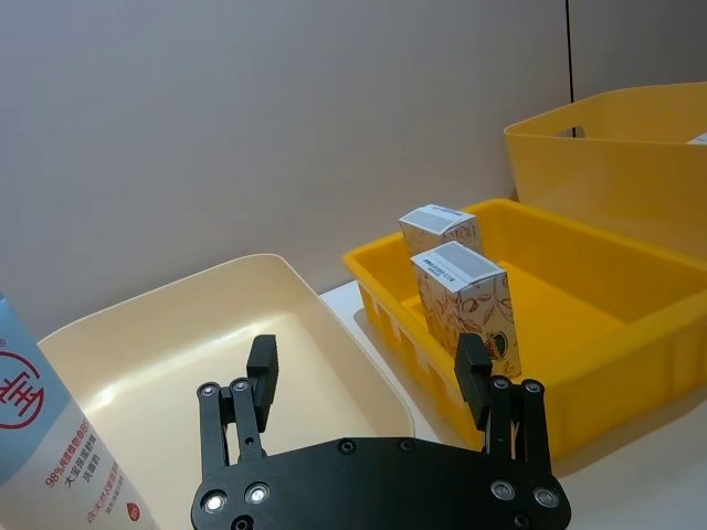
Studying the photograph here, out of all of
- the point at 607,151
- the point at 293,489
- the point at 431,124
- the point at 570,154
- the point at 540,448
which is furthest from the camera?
the point at 431,124

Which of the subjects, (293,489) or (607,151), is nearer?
(293,489)

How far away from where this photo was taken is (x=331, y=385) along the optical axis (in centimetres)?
35.1

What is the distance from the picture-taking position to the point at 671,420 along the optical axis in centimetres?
25.4

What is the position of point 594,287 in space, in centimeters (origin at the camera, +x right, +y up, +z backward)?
(19.5, -1.7, -34.7)

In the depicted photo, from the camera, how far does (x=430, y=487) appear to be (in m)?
0.115

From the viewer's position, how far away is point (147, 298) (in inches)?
16.99

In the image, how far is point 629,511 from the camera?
21.7 cm

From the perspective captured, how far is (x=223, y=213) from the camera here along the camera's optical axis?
451 mm

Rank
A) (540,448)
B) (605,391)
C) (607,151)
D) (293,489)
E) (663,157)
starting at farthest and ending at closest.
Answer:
(607,151)
(663,157)
(605,391)
(540,448)
(293,489)

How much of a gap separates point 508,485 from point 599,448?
174 mm

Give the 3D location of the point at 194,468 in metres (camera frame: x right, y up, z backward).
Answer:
(-0.115, -0.148, -0.315)

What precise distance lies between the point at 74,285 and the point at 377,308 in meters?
0.298

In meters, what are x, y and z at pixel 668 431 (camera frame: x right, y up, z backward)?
(0.183, -0.095, -0.248)

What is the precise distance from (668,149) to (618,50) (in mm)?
321

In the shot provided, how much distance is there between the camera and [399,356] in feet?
1.201

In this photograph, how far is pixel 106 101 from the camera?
0.382 m

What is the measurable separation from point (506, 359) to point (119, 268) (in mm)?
370

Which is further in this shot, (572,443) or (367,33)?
(367,33)

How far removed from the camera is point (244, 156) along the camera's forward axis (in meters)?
0.440

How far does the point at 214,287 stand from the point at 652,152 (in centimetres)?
41.4

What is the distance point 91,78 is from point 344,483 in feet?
1.333

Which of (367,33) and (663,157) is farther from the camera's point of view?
(367,33)
